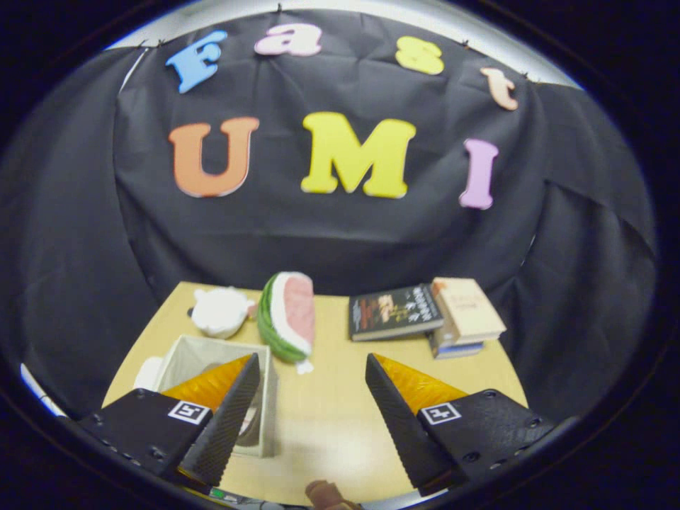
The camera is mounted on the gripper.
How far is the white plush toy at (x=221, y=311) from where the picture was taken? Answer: 542 mm
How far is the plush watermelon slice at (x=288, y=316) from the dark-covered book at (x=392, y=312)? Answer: 292 mm
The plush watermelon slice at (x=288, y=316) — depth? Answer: 516 mm
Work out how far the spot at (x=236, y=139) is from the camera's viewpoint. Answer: 603 mm
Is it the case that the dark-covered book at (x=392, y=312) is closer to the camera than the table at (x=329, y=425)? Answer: no
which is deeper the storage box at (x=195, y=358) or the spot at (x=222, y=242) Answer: the spot at (x=222, y=242)
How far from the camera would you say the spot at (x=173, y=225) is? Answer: 706 mm
